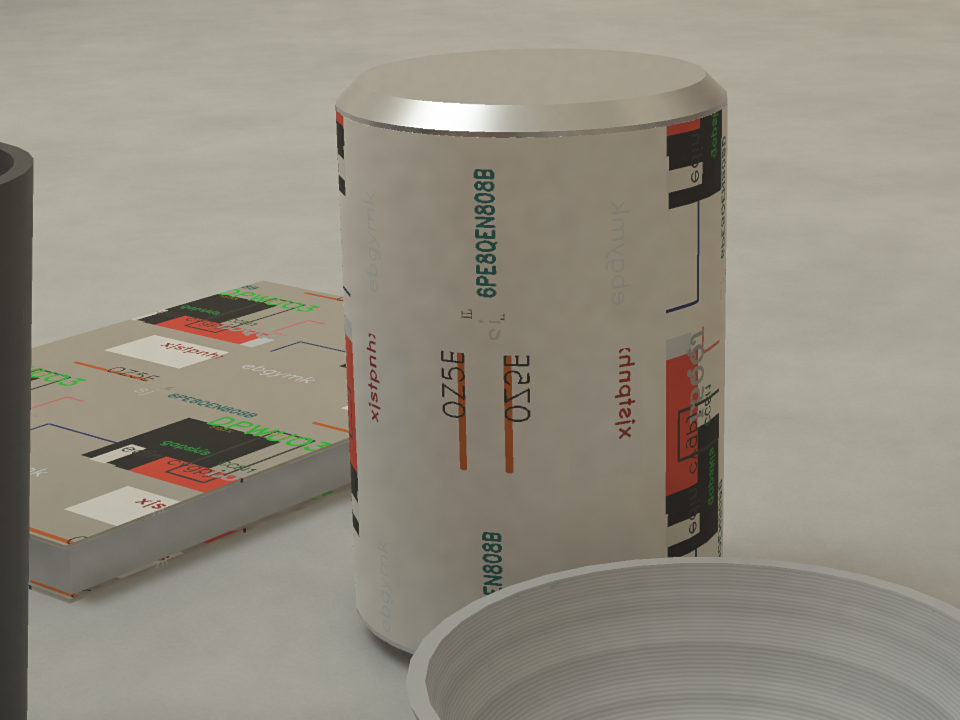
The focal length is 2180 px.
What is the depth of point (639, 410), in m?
0.397
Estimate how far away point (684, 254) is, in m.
0.396
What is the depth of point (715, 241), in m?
0.405
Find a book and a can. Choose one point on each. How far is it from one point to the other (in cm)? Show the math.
Book: pixel (182, 432), depth: about 51.9 cm
Can: pixel (529, 321), depth: about 38.7 cm
Gap across the image: about 8.3 cm
Depth gap = 51.9 - 38.7 = 13.2 cm
Distance = sqrt(gap across the image^2 + depth gap^2) = sqrt(8.3^2 + 13.2^2) = 15.6 cm
